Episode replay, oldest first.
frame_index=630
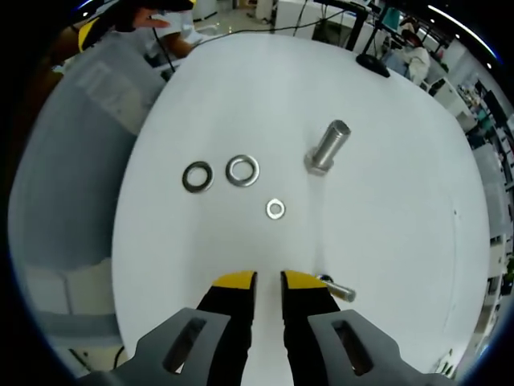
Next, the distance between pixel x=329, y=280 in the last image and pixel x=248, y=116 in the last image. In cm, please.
20.5 cm
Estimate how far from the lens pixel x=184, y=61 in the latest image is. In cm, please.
24.9 cm
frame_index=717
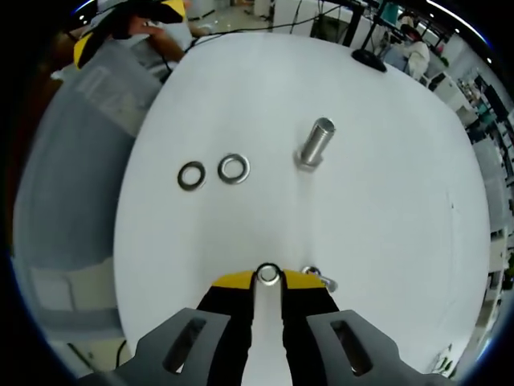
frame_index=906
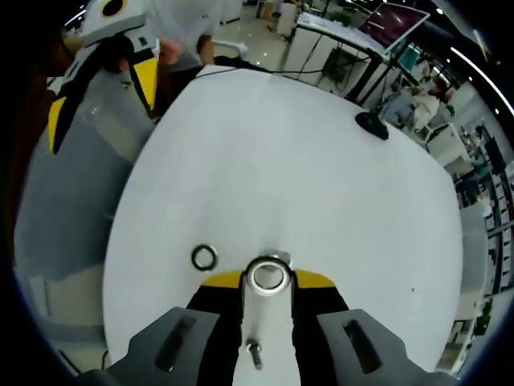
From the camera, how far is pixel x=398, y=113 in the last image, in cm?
122.6 cm
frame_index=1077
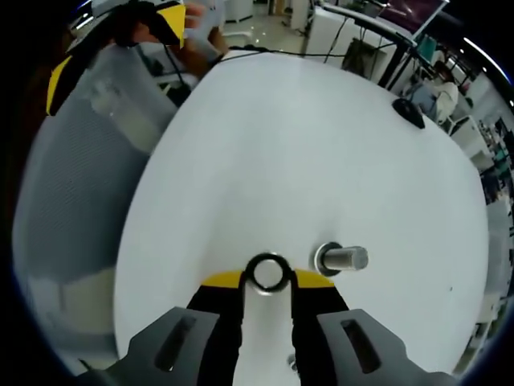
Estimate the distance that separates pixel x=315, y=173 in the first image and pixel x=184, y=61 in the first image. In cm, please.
35.1 cm
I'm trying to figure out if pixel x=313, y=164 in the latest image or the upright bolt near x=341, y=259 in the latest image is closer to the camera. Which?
The upright bolt near x=341, y=259 in the latest image
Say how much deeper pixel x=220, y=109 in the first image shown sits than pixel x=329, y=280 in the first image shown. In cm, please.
6.3 cm
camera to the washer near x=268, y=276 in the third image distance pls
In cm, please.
20.2 cm
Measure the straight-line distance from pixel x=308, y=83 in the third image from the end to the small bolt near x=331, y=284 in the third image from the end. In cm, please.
29.0 cm
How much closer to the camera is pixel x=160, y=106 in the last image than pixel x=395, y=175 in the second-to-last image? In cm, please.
10.2 cm
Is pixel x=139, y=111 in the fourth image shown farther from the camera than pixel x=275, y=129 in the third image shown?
Nope
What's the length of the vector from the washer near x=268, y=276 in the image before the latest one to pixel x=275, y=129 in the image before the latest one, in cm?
23.6 cm
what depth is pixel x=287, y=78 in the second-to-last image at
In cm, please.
35.6 cm
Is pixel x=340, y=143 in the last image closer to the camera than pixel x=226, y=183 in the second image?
Nope
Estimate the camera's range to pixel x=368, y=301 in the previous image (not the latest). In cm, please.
20.6 cm
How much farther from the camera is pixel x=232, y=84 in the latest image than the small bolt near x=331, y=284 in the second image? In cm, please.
10.0 cm
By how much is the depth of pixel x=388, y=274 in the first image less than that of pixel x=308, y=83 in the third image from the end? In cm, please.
8.4 cm
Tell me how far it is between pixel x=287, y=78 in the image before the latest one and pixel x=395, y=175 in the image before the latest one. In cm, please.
35.8 cm
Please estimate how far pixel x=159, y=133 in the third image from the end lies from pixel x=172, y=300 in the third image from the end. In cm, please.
21.4 cm
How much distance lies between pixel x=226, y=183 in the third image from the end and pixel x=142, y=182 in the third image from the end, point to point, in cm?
11.3 cm
